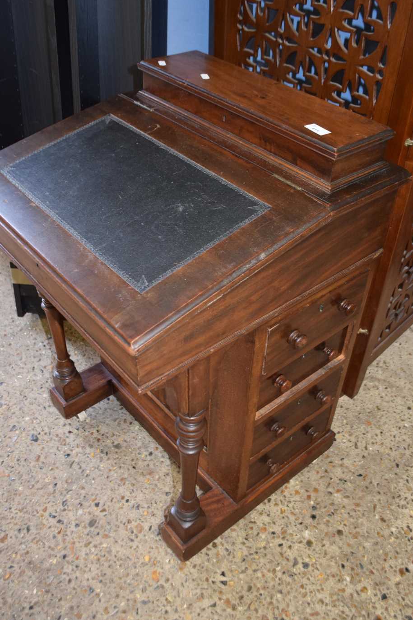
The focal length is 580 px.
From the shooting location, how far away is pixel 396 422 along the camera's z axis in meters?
2.30

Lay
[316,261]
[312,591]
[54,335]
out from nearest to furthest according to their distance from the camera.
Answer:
[316,261], [312,591], [54,335]

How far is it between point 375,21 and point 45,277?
1.15 m

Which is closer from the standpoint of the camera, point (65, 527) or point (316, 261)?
point (316, 261)

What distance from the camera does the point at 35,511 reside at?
1.95m

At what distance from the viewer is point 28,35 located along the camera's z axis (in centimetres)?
230

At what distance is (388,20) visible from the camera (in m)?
1.61

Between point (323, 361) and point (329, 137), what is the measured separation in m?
0.73

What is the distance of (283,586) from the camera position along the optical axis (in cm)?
177

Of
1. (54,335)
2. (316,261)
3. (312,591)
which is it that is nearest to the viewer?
(316,261)

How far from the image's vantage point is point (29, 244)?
1380 millimetres

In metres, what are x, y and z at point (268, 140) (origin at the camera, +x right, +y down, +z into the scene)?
(0.16, -0.43, 1.48)

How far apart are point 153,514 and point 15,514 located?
0.45 m

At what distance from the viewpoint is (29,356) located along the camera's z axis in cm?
251

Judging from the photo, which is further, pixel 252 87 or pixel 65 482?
pixel 65 482

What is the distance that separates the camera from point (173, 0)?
220cm

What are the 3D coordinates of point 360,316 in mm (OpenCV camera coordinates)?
(488, 20, 1844)

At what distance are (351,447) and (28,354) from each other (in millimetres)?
1391

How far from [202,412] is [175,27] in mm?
1548

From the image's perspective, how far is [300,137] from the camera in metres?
1.39

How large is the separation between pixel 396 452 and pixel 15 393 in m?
1.50

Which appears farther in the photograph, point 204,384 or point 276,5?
point 276,5

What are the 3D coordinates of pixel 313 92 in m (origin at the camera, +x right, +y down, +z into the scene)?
(0.35, -0.70, 1.88)
